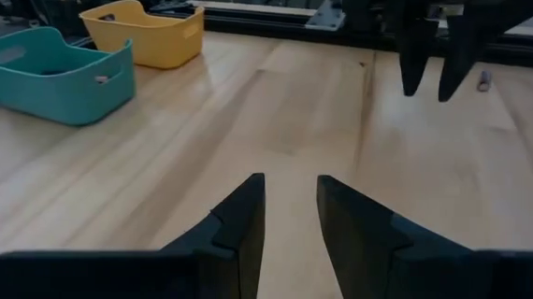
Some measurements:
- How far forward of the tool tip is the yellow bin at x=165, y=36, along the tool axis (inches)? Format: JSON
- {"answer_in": 11.5}
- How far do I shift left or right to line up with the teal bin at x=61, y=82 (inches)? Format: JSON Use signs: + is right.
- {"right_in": -7.2}
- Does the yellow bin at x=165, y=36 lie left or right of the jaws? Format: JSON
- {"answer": "left"}
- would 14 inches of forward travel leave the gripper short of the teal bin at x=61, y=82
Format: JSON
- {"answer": false}
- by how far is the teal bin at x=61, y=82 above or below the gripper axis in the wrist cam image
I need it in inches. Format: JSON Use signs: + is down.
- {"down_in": -0.4}
